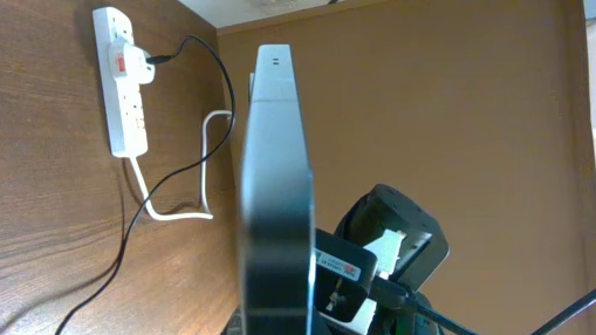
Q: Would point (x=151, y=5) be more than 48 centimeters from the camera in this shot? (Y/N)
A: Y
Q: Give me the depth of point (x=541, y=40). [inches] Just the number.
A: 32.2
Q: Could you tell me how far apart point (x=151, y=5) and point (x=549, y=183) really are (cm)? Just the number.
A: 87.0
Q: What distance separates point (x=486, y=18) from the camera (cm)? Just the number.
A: 84.0
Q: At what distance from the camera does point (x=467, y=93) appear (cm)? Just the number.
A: 85.3
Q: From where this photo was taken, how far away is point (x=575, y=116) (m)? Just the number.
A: 0.804
